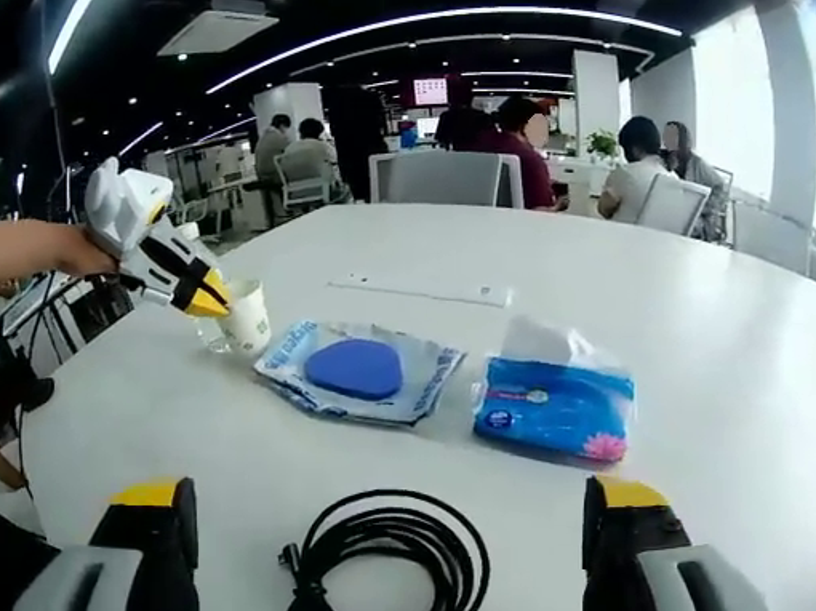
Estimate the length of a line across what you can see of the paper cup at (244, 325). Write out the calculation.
Real span ≈ 9.2 cm
Endpoints: (235, 282), (251, 358)
Span in the image = √((251 - 235)² + (358 - 282)²) = 78 px
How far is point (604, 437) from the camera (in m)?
0.223
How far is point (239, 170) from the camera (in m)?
4.342
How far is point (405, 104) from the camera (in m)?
2.815
